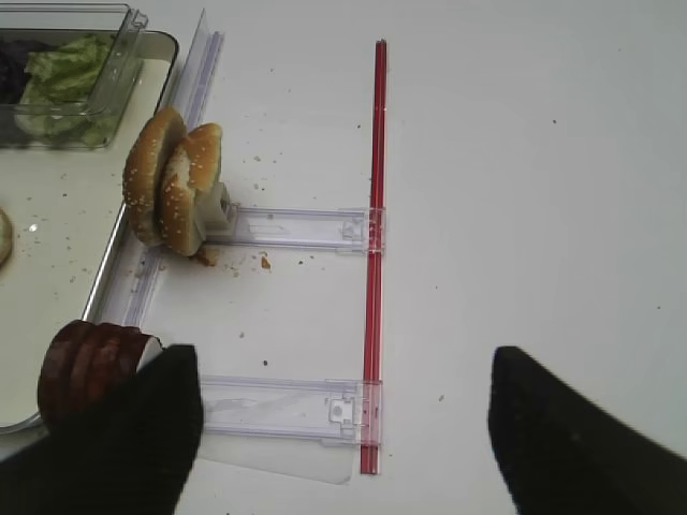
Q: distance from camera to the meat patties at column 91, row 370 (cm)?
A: 27.2 cm.
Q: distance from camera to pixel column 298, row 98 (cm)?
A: 48.1 cm.
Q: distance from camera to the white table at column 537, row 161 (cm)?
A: 43.8 cm.
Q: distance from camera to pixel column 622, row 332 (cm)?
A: 35.5 cm.
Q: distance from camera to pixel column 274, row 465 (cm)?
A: 31.0 cm.
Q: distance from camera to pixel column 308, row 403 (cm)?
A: 32.9 cm.
